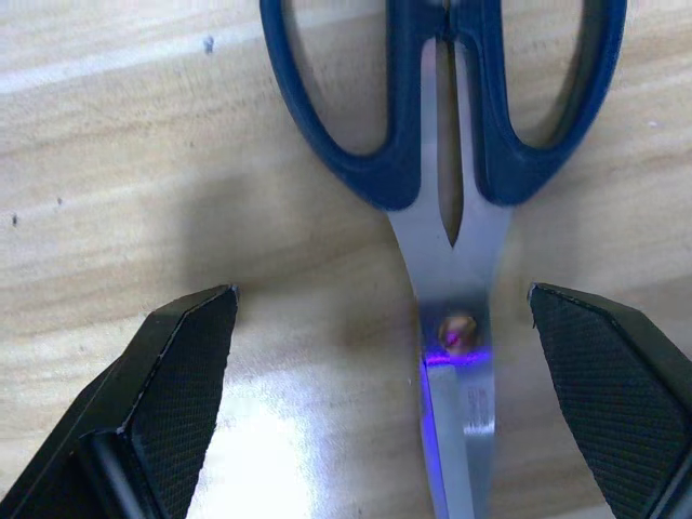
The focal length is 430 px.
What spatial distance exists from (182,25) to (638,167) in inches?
4.63

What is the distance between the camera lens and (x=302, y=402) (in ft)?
0.37

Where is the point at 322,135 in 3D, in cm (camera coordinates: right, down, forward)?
(-0.5, -2.7, 9.3)

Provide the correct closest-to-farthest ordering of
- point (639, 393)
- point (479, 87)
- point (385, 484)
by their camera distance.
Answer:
point (639, 393) → point (479, 87) → point (385, 484)

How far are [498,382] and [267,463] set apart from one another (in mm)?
65

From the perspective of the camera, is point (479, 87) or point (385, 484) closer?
point (479, 87)

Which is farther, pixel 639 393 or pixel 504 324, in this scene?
pixel 504 324

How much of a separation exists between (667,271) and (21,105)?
0.548 feet

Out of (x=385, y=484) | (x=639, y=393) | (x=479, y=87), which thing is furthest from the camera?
(x=385, y=484)

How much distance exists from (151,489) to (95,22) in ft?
0.33

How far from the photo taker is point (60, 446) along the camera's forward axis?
0.184 feet

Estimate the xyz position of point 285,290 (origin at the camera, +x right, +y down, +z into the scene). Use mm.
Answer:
(-15, 7, 107)

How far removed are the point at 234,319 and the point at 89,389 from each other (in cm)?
4.3

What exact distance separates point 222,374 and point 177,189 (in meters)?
0.05

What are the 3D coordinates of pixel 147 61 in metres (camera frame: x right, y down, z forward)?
(-0.046, -0.047, 0.100)

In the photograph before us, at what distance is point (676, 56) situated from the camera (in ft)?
0.34

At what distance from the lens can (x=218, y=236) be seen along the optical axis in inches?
4.14

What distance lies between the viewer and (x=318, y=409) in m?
0.11

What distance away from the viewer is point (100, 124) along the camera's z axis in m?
0.10

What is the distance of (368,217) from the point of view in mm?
105

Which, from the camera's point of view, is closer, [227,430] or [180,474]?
[180,474]

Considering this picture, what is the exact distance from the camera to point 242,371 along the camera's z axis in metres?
0.11

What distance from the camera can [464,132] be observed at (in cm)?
9.6
